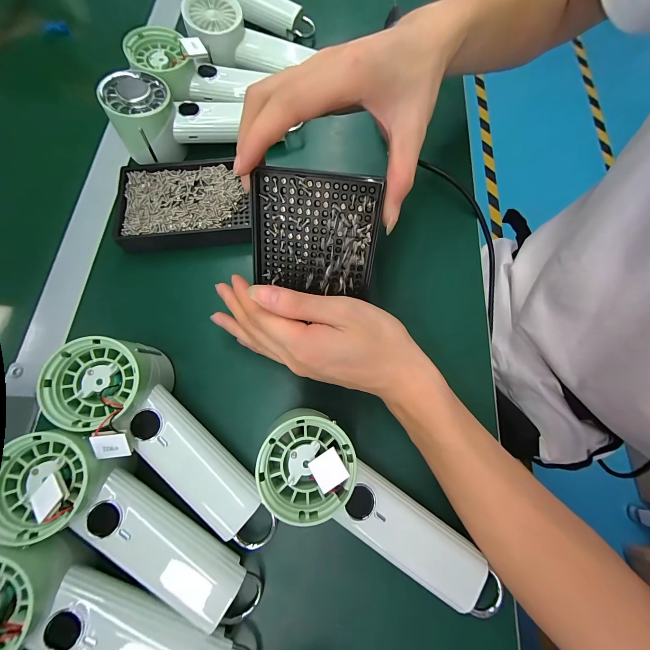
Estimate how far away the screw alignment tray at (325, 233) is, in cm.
20.6
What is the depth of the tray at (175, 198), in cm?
29.1
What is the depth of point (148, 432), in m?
0.186
